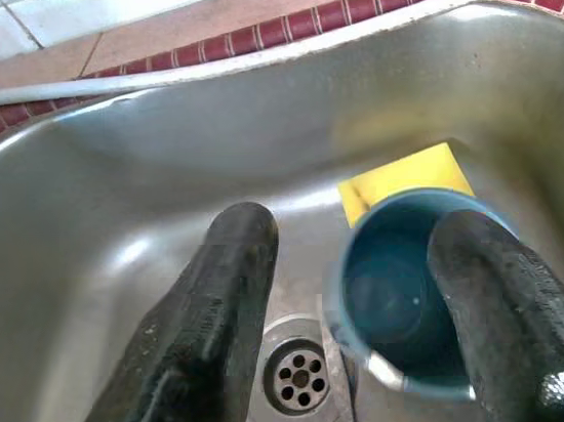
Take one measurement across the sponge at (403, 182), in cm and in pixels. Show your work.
Physical size: about 9.3 cm
Opposite edges: (341, 200), (459, 168)
Size in pixels = sqrt((459 - 341)^2 + (200 - 168)^2) = 122 px
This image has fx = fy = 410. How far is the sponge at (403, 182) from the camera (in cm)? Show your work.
Depth = focal length * physical size / size in pixels = 410 * 9.3 / 122 = 31.3 cm
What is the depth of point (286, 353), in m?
0.303
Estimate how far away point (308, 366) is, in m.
0.296
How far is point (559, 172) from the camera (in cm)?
24.8
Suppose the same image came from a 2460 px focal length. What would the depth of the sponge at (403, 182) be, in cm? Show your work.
Depth = focal length * physical size / size in pixels = 2460 * 9.3 / 122 = 187.5 cm
